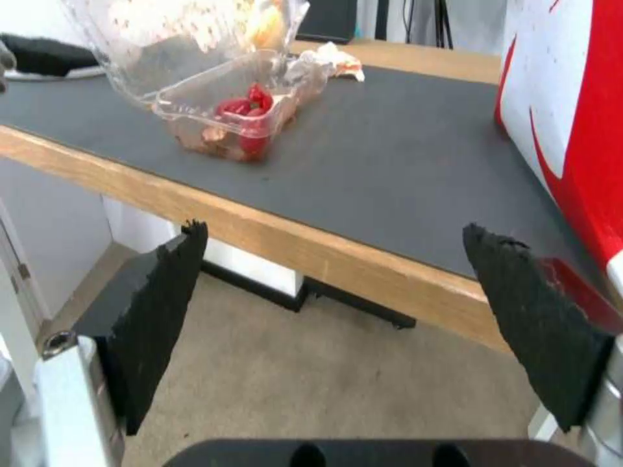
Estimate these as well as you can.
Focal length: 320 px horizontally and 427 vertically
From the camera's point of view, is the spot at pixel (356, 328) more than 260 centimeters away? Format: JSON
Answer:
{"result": false}
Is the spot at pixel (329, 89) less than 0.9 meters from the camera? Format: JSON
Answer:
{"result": true}
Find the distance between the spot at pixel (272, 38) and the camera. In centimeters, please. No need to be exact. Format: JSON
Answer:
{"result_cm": 44}
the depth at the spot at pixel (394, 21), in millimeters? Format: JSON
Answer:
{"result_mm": 1812}
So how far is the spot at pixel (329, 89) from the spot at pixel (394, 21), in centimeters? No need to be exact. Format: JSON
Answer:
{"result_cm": 167}
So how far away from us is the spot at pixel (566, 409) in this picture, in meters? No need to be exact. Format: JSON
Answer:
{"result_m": 0.08}
